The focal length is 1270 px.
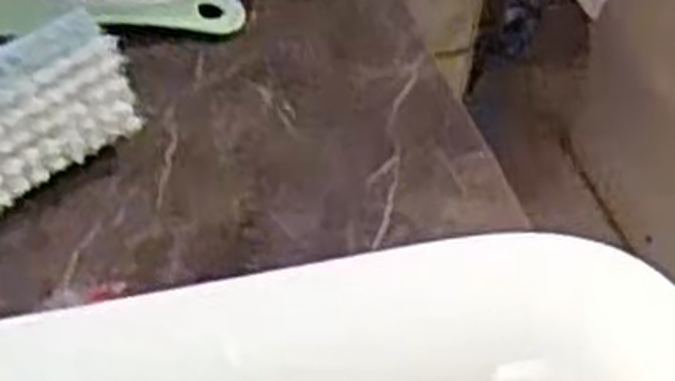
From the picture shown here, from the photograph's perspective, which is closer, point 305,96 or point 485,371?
point 485,371

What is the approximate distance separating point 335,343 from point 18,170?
0.184m

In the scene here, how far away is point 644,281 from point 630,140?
0.985 metres

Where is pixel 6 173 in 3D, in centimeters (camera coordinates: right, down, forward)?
(-13.1, -0.7, 49.9)

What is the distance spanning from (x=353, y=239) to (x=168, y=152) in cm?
9.1

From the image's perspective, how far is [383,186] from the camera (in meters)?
0.540

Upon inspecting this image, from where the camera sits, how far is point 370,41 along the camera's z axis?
1.981ft

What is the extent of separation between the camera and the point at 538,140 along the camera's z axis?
1353 mm

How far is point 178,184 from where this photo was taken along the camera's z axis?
53.6 cm

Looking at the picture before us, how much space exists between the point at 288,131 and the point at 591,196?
35.48 inches

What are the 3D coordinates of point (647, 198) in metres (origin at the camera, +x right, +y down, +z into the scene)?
(0.341, 0.009, 1.402)

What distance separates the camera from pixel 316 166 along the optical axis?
55.1 cm

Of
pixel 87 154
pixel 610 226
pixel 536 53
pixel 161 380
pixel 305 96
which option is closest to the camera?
pixel 161 380

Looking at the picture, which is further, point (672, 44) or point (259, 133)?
point (672, 44)

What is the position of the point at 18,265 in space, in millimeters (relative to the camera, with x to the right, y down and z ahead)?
(-125, 29, 497)

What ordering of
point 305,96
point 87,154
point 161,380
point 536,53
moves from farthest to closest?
point 536,53
point 305,96
point 87,154
point 161,380

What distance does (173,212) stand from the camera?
532 mm

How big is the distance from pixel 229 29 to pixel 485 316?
0.888ft

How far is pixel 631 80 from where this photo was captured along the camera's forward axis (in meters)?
1.281

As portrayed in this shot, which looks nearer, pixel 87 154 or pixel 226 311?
pixel 226 311

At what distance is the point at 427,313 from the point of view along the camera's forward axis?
389 millimetres

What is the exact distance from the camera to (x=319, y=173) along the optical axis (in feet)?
1.792

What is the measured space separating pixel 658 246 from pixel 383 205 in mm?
968
